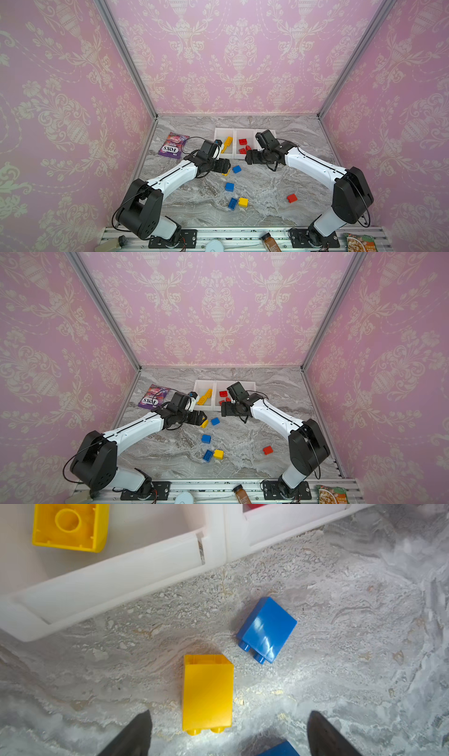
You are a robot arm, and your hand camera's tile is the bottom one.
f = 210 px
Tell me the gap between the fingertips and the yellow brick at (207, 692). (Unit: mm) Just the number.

40

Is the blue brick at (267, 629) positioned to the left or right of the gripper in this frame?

right

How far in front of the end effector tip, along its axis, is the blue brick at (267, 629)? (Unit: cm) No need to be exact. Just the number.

7

